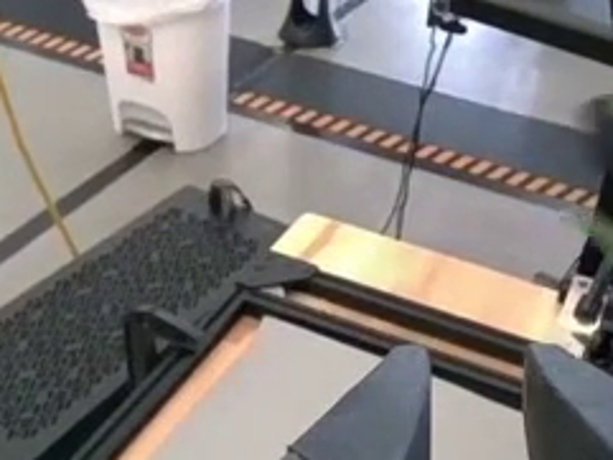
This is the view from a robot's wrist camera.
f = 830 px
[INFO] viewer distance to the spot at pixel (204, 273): 1.27 m.
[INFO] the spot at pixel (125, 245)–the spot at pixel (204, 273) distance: 0.15 m.
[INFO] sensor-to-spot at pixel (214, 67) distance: 2.57 m.
